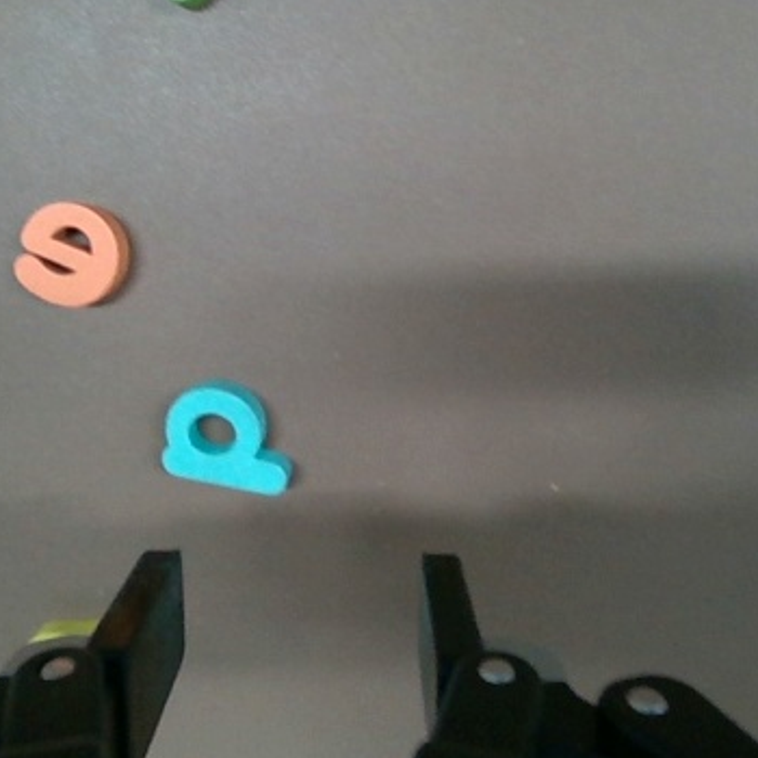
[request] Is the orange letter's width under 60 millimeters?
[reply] yes
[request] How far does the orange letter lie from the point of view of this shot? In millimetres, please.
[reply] 204 millimeters
